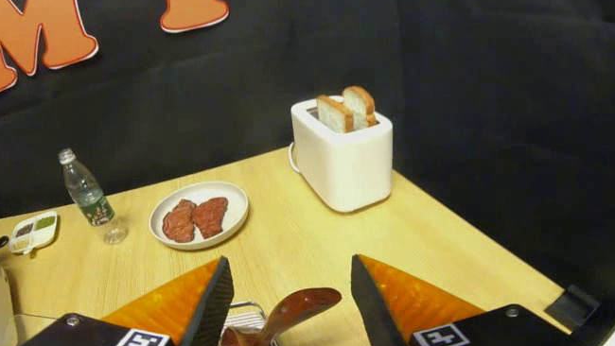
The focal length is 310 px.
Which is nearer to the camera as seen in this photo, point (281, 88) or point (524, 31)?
point (524, 31)

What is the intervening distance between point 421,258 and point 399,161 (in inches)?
21.76

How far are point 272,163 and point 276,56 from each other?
285 mm

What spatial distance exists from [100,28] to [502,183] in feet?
3.245

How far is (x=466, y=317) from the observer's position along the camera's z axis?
0.087 metres

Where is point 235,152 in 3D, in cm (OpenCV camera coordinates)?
(-18.3, -5.6, 74.8)

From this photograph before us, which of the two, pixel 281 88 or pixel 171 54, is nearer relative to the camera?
pixel 171 54

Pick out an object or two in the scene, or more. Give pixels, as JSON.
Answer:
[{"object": "spoon", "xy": [284, 320]}]

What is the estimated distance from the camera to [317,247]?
466 mm

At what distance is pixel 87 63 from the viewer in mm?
499

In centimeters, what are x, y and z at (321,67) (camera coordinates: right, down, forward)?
(3.6, -28.8, 69.0)

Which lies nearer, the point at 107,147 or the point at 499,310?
the point at 499,310

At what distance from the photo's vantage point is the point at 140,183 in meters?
0.710

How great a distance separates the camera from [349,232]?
48.4 centimetres

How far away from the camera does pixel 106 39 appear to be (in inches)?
19.09

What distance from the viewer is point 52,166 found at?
597 millimetres

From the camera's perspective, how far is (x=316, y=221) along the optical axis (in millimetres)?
518

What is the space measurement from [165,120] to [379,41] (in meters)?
0.584
